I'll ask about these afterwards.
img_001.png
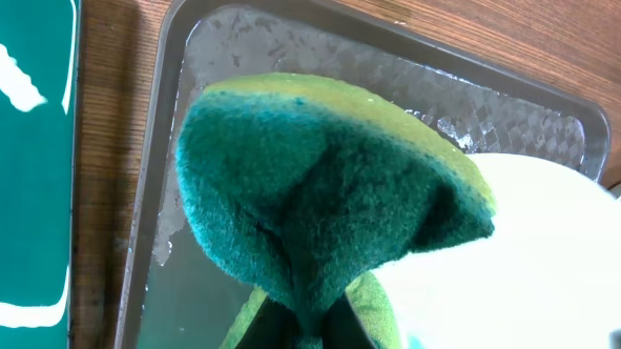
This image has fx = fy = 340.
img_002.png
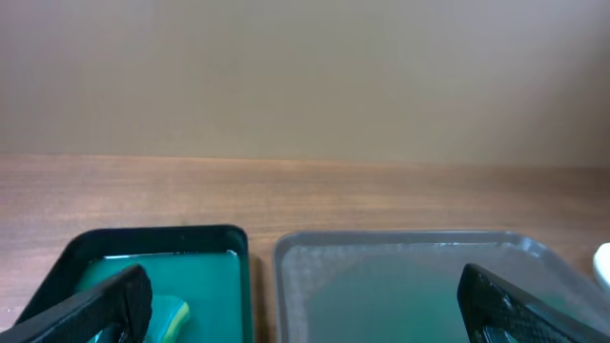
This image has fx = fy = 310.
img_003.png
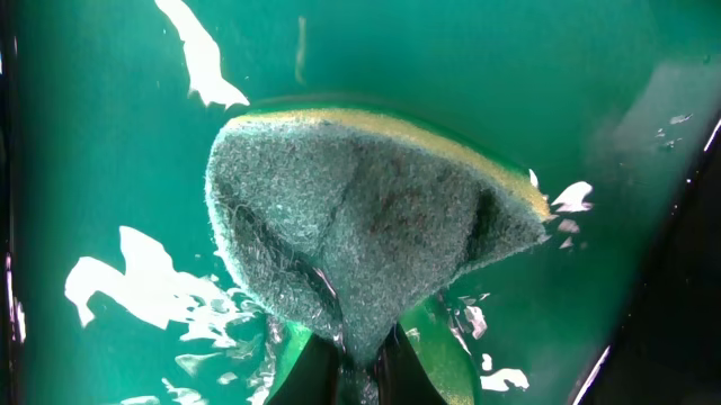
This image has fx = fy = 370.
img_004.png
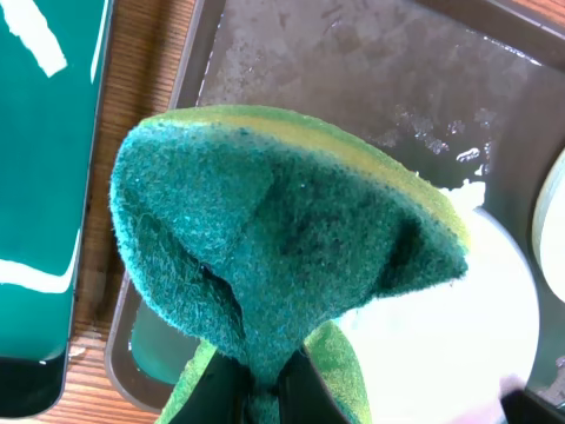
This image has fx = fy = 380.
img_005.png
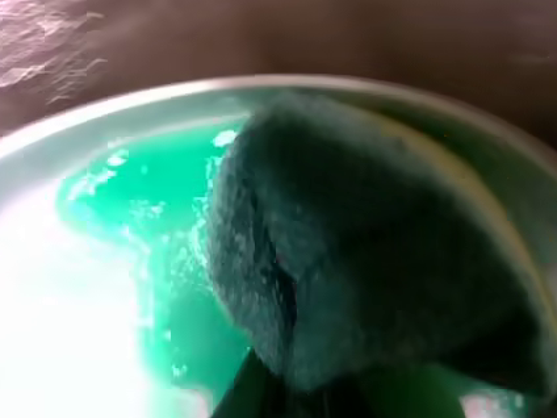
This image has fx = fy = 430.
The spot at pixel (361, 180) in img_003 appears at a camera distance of 75 millimeters.
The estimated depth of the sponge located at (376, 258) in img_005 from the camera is 88 millimeters.
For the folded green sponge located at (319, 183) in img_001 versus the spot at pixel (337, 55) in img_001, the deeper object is the spot at pixel (337, 55) in img_001.
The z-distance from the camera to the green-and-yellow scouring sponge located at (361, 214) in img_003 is 76 millimeters.
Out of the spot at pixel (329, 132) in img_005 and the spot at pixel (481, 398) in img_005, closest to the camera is the spot at pixel (329, 132) in img_005.
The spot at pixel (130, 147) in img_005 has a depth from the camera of 85 millimeters.
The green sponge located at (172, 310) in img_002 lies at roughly 275 millimeters from the camera.
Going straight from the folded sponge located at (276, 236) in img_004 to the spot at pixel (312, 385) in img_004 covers 26 millimeters.
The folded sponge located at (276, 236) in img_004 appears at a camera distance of 69 millimeters.
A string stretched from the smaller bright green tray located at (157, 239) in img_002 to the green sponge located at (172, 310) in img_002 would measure 107 millimeters.
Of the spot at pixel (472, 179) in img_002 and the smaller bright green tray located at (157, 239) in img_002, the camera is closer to the smaller bright green tray located at (157, 239) in img_002.
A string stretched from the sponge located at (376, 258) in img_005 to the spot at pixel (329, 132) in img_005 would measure 28 millimeters.
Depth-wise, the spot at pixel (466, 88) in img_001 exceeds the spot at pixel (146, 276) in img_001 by 55 millimeters.
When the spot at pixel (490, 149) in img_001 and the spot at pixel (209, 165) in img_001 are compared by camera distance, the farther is the spot at pixel (490, 149) in img_001.
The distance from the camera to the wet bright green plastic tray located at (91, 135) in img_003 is 84 millimeters.
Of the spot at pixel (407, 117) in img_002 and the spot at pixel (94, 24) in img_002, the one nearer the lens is the spot at pixel (94, 24) in img_002.
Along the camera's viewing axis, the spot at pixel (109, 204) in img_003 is 90 millimeters out.
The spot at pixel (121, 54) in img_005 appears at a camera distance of 76 millimeters.
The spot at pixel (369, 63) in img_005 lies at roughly 83 millimeters from the camera.
